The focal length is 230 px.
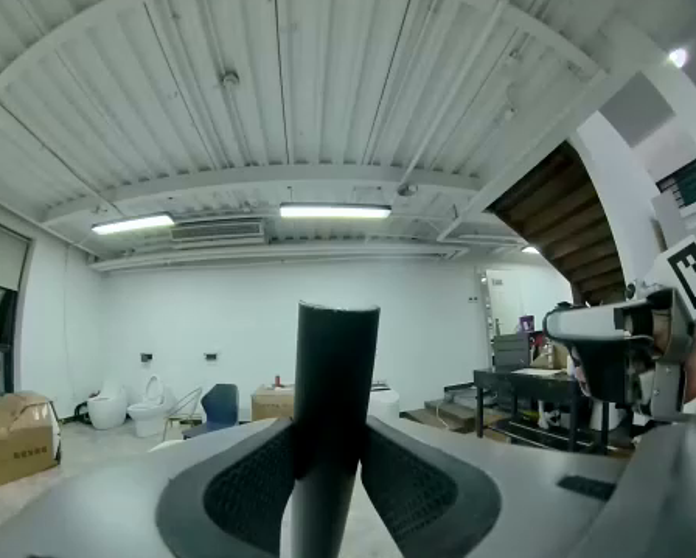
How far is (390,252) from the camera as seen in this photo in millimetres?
3453

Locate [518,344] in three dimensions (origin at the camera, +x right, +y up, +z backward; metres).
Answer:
(1.727, -0.611, -2.051)

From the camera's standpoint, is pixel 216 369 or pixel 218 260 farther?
pixel 218 260

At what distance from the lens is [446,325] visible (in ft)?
12.171

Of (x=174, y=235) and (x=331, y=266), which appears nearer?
(x=174, y=235)

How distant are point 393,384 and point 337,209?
2.625 metres

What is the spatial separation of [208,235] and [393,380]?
10.886 ft

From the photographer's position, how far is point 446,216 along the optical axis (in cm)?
311.0

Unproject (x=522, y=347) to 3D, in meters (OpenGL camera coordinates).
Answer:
(1.744, -0.629, -1.994)

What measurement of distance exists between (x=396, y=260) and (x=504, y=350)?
2.143 m

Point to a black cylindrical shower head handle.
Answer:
(334,418)

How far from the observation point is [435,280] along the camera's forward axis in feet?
12.798

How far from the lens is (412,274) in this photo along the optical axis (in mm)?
3856

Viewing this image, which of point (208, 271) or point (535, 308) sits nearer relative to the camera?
point (208, 271)

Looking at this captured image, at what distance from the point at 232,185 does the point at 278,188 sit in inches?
22.34

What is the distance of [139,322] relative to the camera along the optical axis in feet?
9.138

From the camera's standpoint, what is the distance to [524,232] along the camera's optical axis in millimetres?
2664

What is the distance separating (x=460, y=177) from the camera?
240.0 cm
